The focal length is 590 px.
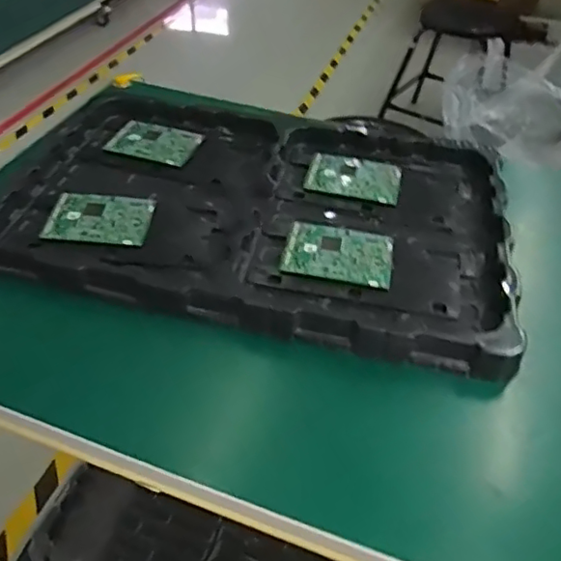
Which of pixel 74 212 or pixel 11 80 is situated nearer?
pixel 74 212

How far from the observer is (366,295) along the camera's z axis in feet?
1.65

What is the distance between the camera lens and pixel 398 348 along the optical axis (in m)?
0.46

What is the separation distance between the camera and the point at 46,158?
0.60 meters

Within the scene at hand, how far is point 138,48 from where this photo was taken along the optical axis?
2.52 m

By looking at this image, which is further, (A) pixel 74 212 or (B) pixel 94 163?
(B) pixel 94 163

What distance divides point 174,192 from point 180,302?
164mm

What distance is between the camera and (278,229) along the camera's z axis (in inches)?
22.88

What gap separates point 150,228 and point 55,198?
10.5 cm

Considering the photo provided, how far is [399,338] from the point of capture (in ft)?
1.47

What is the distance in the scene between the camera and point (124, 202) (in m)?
0.56

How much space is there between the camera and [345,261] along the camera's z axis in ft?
1.72

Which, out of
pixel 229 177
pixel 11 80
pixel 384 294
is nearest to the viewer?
pixel 384 294

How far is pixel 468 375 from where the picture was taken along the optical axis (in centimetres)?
45.9

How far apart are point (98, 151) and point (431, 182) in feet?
1.19

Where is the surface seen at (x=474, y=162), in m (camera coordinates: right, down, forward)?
(0.210, -0.128, 0.648)

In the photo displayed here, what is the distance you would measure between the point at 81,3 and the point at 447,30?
1562mm

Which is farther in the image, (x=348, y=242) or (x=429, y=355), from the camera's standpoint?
(x=348, y=242)

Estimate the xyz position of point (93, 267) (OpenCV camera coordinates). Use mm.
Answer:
(-153, -10, 473)

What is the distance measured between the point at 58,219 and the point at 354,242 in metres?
0.28

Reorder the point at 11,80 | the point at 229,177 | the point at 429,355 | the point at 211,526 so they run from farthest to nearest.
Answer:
the point at 11,80 > the point at 211,526 > the point at 229,177 > the point at 429,355

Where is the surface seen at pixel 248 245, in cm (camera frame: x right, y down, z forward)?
(-2.9, -3.2, 53.3)

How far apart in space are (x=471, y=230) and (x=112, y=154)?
1.249 ft
